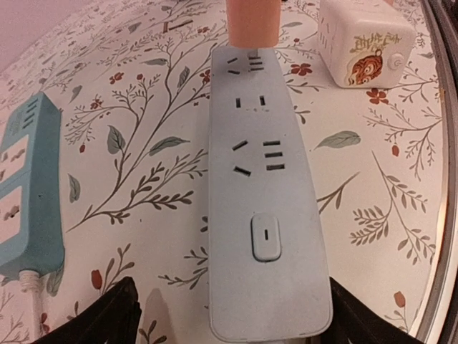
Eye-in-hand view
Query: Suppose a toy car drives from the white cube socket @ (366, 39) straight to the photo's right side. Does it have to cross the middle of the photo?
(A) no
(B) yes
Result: A
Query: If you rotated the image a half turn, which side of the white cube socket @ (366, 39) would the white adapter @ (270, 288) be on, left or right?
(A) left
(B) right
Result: B
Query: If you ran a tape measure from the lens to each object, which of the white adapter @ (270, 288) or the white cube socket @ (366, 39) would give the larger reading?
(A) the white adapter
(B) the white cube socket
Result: B
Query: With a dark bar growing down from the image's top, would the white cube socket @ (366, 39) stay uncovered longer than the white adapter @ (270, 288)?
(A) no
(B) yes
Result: A
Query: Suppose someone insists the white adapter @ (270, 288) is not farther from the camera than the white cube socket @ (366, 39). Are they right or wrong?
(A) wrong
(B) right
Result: B
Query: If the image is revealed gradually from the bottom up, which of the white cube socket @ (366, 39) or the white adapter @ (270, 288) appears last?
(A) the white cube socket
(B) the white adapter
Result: A
